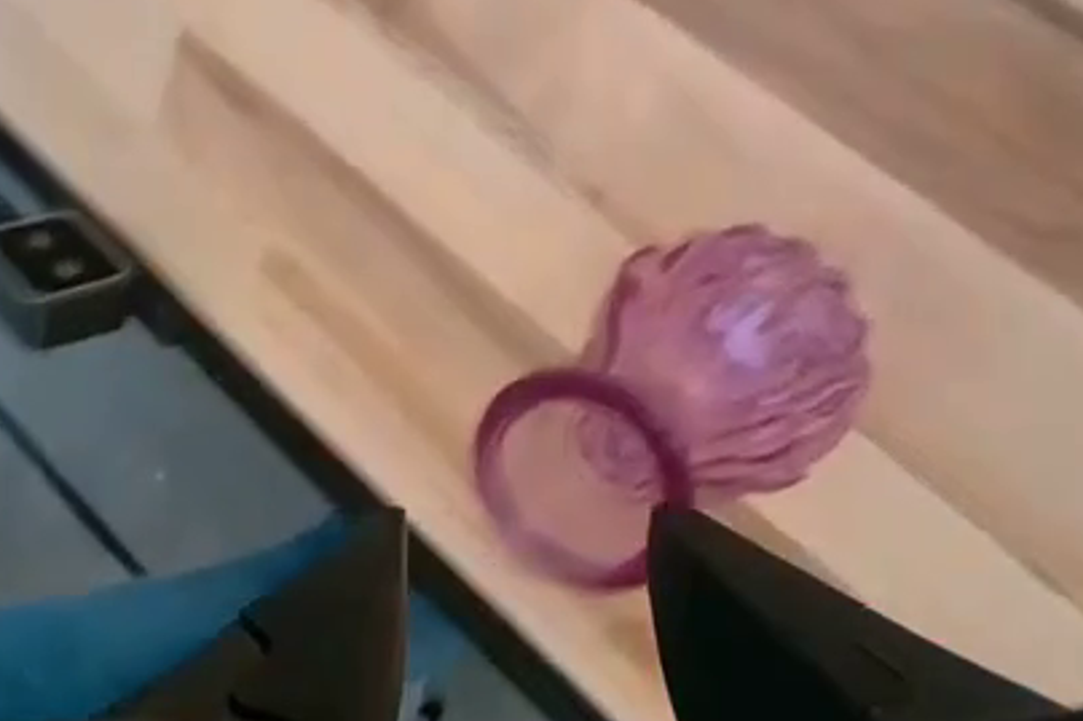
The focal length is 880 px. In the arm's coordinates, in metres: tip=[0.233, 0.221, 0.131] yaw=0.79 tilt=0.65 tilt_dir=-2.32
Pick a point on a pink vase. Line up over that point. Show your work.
Pink vase: at (703, 403)
Spot straight below the gripper: (651, 449)
Error right in the picture: about -0.004 m
Error up in the picture: about -0.004 m
Picture right, in the arm's axes = (cos(yaw), sin(yaw)) = (cos(0.79), sin(0.79)) = (0.704, 0.710)
Picture up, in the arm's axes = (-sin(yaw), cos(yaw)) = (-0.710, 0.704)
Move = error right * picture right + error up * picture up = -0.004 * (0.704, 0.710) + (-0.004) * (-0.710, 0.704) = (0.000, -0.006) m
Target = tip + move = (0.233, 0.221) + (0.000, -0.006) = (0.233, 0.215) m
Length of the move = sqrt(0.000^2 + (-0.006)^2) = 0.006 m
Lined up before the move (within 0.02 m)? 0.006 < 0.02, so yes
